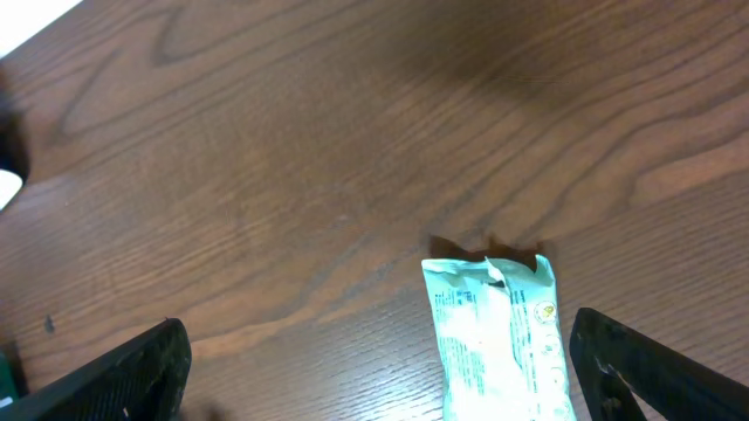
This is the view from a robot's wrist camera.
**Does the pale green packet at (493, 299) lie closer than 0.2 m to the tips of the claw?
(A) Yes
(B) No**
A

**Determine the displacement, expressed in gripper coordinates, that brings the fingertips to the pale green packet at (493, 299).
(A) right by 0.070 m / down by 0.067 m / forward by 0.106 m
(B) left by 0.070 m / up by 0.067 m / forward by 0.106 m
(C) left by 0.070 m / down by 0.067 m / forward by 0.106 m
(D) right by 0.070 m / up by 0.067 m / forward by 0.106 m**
A

